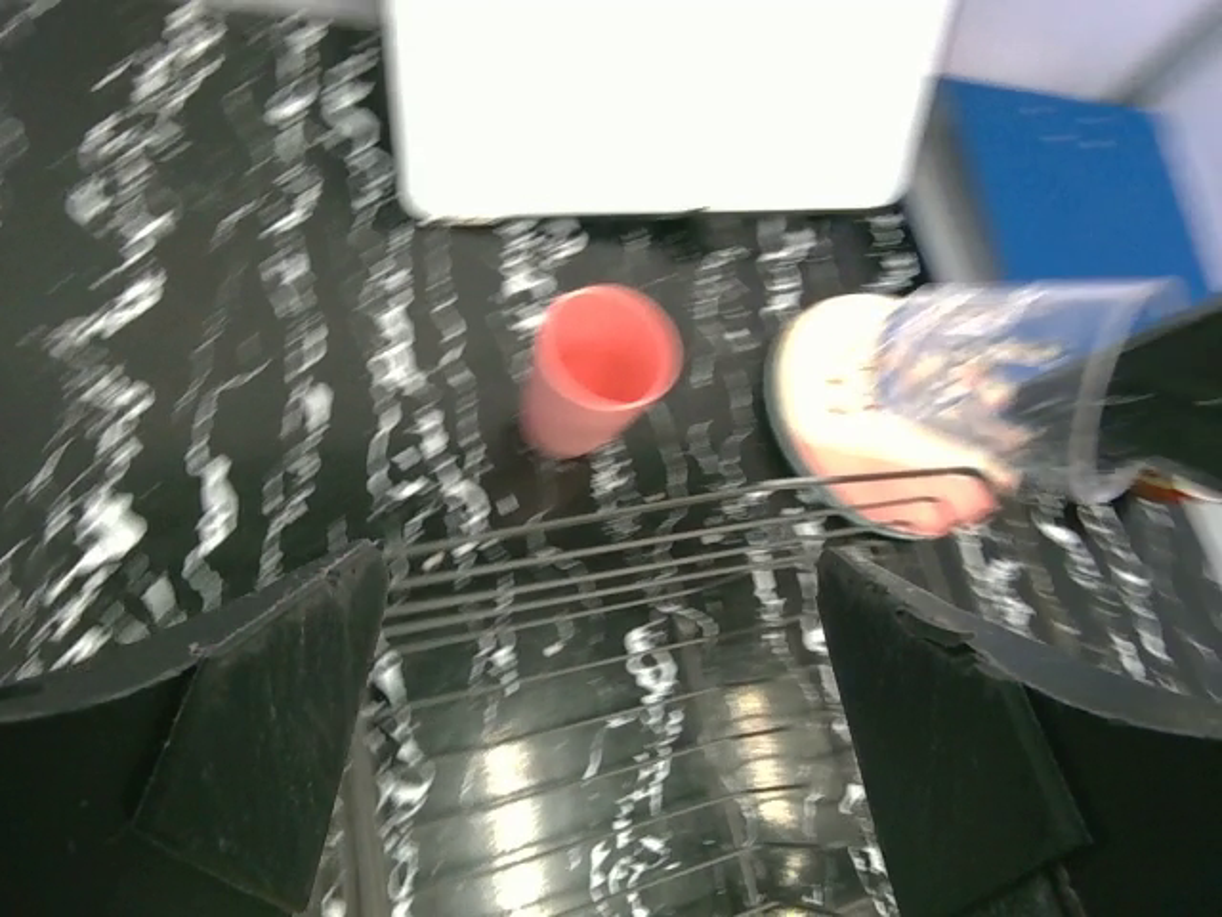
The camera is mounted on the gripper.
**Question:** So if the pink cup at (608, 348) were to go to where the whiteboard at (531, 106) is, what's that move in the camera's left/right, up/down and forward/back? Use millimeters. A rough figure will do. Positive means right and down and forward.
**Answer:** [-53, -177, 49]

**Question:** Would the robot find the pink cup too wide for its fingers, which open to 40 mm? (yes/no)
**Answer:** yes

